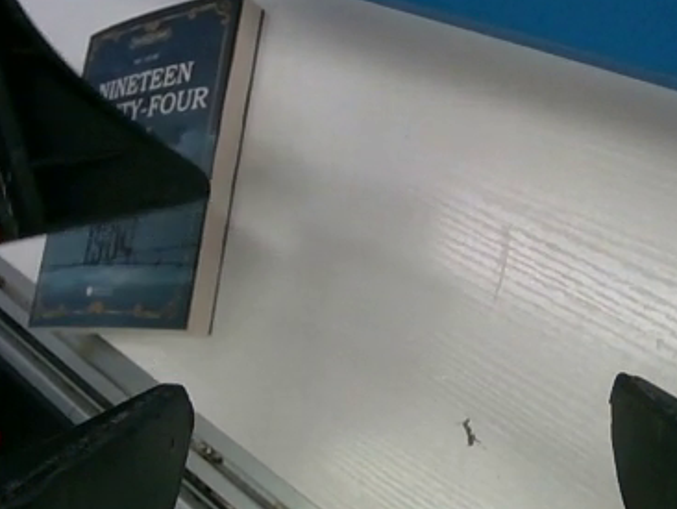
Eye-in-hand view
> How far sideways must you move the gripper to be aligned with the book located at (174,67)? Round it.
Should be 15cm to the left.
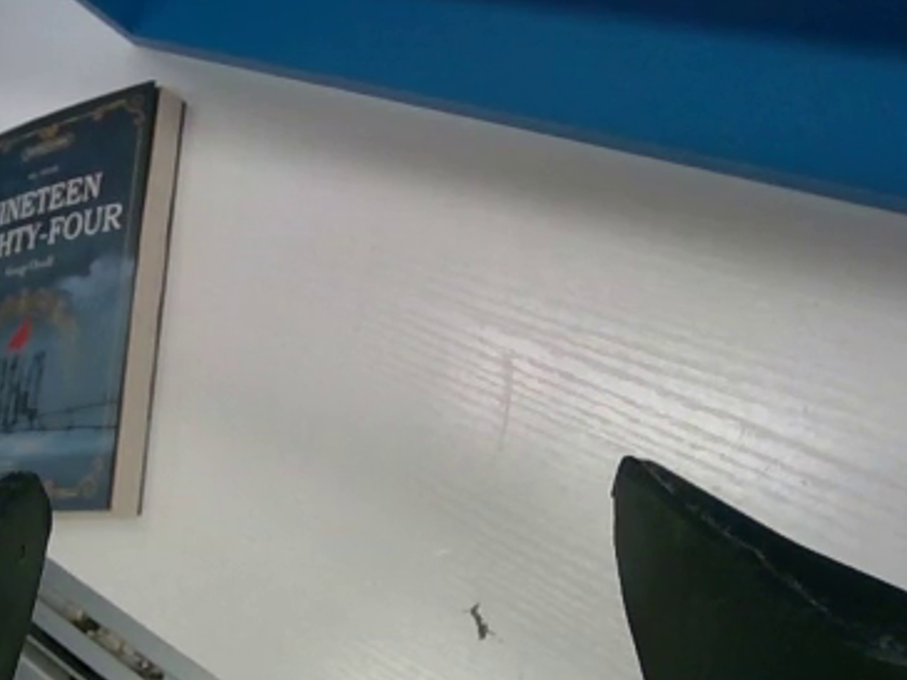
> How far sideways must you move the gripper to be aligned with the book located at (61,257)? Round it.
Should be 14cm to the left.
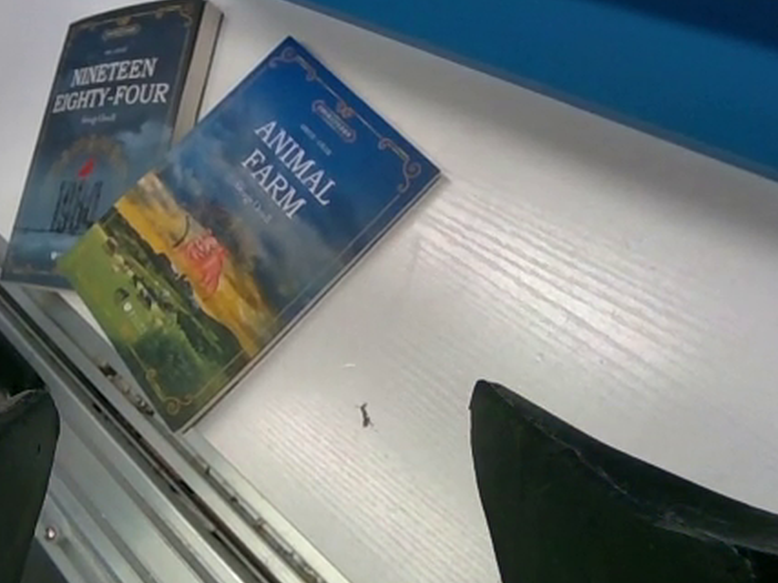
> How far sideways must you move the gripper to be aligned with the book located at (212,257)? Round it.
Should be 4cm to the left.
